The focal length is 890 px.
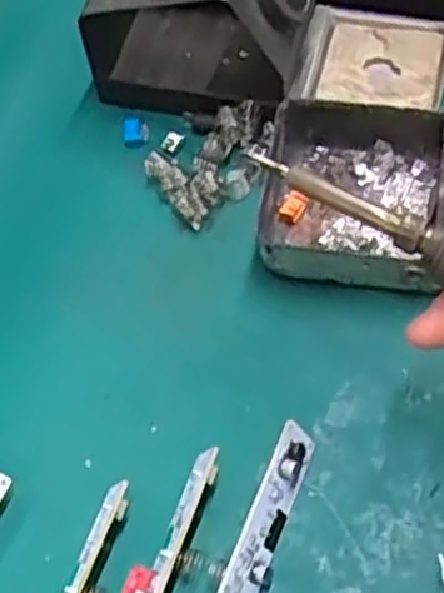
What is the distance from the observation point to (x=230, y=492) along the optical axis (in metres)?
0.34

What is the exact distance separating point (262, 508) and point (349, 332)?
0.278 ft

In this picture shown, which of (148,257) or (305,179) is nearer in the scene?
(305,179)

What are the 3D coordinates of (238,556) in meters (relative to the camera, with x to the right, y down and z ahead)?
(0.006, 0.090, 0.308)

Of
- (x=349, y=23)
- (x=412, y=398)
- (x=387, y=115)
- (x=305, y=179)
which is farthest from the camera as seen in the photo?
(x=349, y=23)

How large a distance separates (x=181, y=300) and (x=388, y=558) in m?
0.14

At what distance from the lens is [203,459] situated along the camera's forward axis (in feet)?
1.08

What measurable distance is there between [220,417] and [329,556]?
2.72 inches

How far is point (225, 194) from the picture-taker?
1.309 ft

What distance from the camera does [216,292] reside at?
380 millimetres

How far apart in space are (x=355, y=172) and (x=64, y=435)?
17.2 cm

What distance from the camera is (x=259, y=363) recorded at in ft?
1.19

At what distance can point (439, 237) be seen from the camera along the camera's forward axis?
28.7cm

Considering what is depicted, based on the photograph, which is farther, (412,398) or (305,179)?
(412,398)

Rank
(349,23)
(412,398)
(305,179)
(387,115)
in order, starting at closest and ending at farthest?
(305,179) < (412,398) < (387,115) < (349,23)

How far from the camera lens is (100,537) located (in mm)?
317

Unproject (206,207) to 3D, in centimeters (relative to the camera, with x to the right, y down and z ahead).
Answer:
(-0.6, -3.9, 39.5)

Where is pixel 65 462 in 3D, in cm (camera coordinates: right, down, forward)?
(-6.0, 6.4, 34.9)

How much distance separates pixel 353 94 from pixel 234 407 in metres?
0.16

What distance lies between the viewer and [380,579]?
1.030 ft

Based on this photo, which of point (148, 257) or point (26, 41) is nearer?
point (148, 257)

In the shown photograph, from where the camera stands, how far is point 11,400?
14.36 inches

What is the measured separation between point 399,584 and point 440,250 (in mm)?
121
